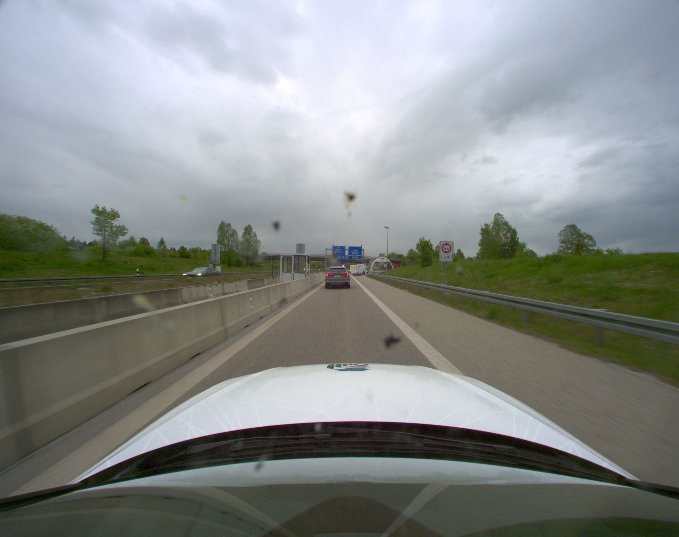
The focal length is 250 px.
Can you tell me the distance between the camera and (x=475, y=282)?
18.3 m

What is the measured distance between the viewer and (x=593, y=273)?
11.8 meters

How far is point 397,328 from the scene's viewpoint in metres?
6.53

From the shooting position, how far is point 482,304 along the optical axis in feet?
30.5

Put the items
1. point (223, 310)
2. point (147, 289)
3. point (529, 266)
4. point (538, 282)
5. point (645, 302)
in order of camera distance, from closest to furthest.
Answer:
point (223, 310)
point (645, 302)
point (147, 289)
point (538, 282)
point (529, 266)

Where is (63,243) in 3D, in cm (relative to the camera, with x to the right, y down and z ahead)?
(-4018, -333, 3634)

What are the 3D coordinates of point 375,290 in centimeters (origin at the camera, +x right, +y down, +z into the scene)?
(222, 163, 1821)

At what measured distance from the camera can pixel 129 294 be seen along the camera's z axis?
7.77 meters

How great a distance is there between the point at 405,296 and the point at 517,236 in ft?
111

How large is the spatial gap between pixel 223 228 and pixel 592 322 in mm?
87222

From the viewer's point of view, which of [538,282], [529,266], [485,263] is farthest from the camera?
[485,263]

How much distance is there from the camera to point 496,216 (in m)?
40.3

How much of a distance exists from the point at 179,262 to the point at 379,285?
152 feet

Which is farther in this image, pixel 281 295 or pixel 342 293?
pixel 342 293

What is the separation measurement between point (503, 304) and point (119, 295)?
36.8 ft

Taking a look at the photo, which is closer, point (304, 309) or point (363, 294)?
point (304, 309)

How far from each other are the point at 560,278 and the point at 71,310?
18.6 m

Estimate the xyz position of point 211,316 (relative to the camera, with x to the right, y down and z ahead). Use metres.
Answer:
(-2.70, 0.99, 5.17)

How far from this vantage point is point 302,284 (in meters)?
16.3

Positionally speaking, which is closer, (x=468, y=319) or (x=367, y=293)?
(x=468, y=319)

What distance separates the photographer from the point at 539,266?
15764 millimetres

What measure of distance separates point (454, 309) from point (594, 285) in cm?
578

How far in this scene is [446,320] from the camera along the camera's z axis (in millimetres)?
7385
